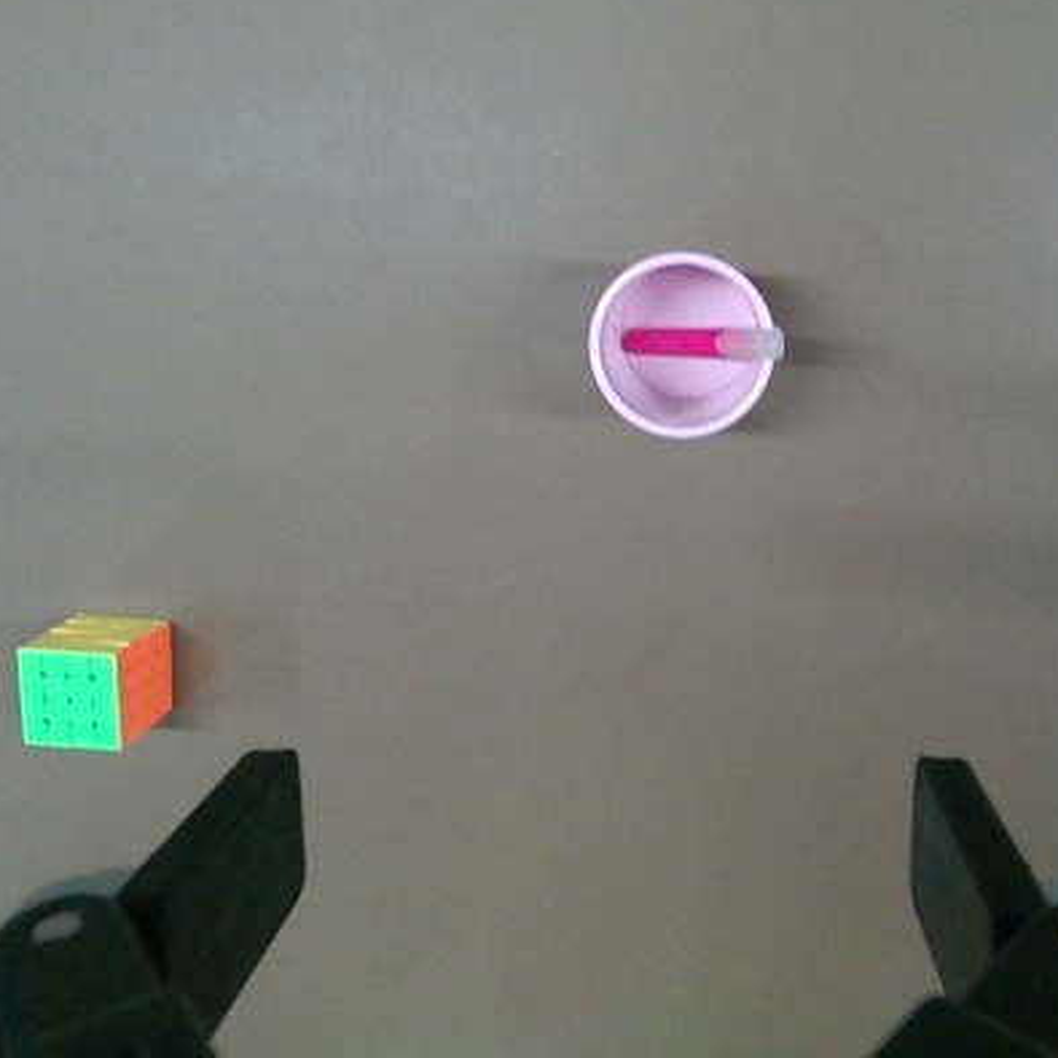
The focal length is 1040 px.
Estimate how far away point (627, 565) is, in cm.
62.8
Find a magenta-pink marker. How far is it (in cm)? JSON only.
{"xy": [704, 345], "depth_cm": 53.2}
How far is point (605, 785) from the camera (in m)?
0.652
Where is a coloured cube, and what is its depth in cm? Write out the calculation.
Pixel: (95, 675)
Edge pixels: (95, 616), (95, 747)
Size in pixels = 747 − 616 = 131 px
Actual size ≈ 7.9 cm
Distance = focal length × actual size / size in pixels = 1040 × 7.9 / 131 = 62.7 cm
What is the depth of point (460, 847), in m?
0.664
